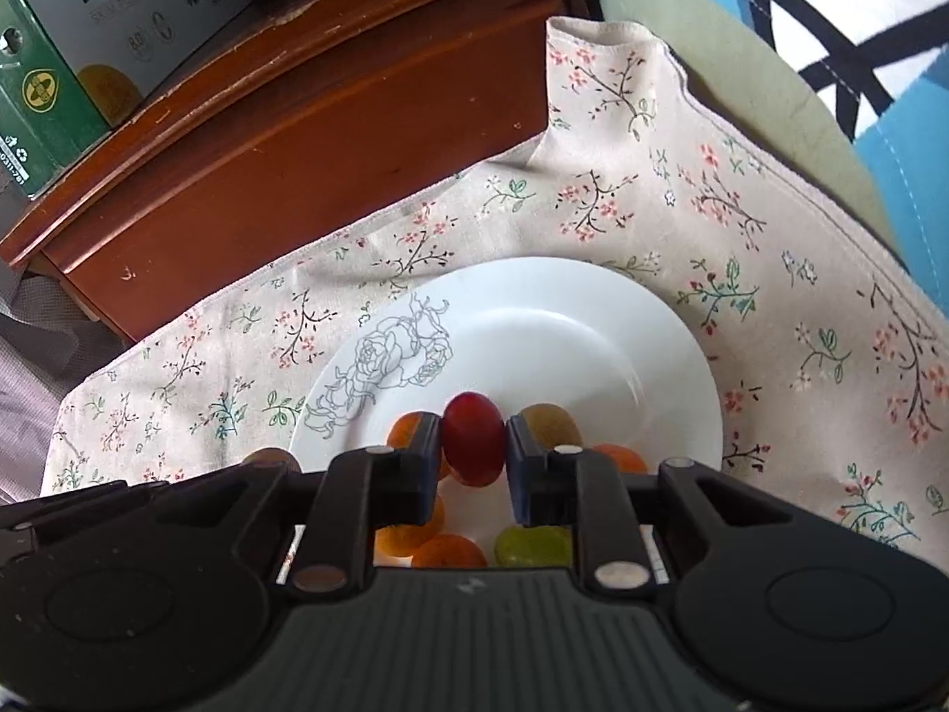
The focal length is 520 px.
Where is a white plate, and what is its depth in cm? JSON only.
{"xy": [532, 329], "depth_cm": 25.9}
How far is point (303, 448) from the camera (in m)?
0.251
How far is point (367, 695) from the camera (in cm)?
3.8
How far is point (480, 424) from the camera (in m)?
0.142
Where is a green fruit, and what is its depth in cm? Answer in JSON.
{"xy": [520, 547], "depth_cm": 16.9}
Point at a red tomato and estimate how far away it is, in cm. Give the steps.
Position in the image: (475, 435)
Edges: (473, 392), (473, 486)
Size in the image = 486 - 392 = 94 px
True size ≈ 2.7 cm
Distance = focal length × true size / size in the image = 520 × 2.7 / 94 = 14.9 cm
